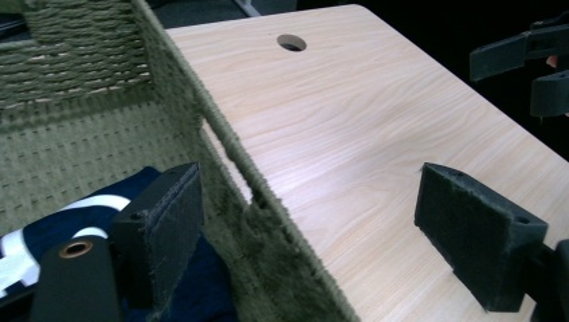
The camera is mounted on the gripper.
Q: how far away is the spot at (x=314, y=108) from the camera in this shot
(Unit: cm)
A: Roughly 39.1 cm.
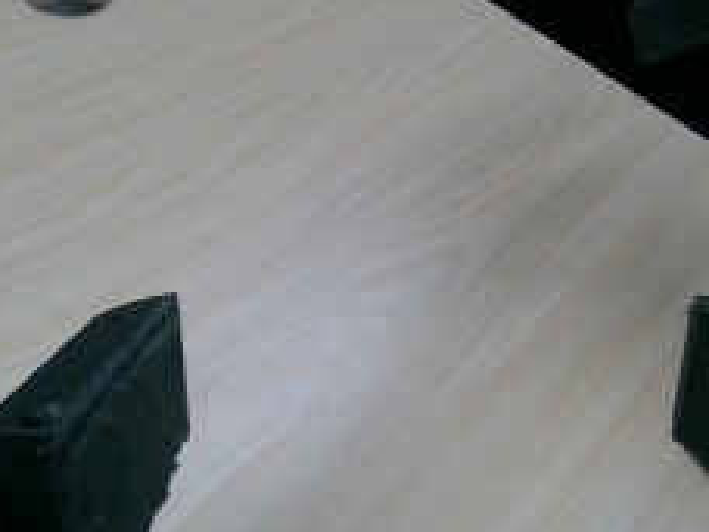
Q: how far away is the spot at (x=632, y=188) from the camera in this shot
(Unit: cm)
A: Roughly 39.0 cm.
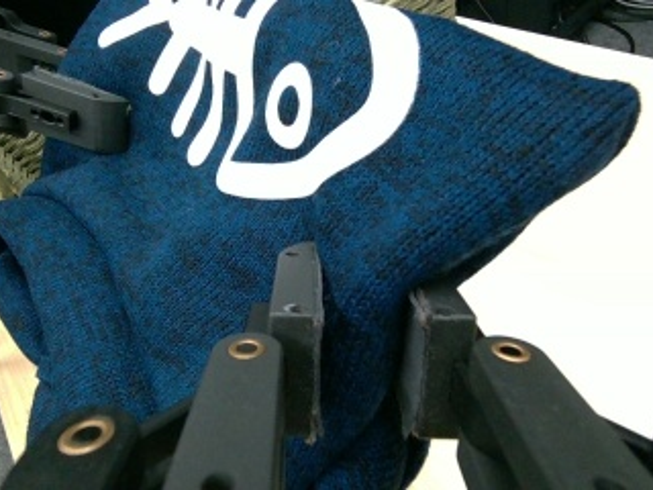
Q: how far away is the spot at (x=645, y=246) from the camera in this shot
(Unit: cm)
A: Roughly 29.9 cm.
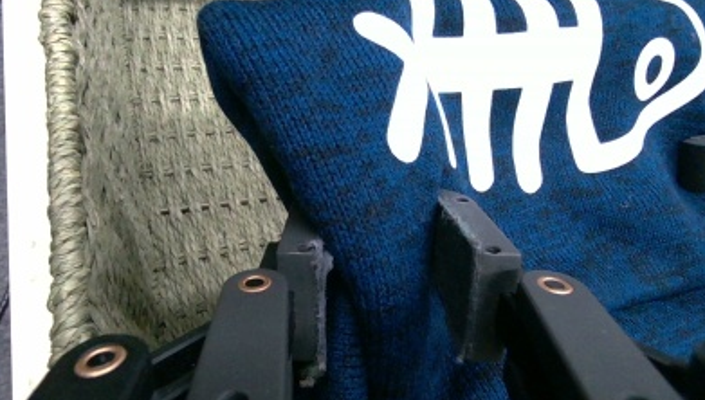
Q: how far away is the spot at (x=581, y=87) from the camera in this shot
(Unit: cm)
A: Roughly 14.6 cm.
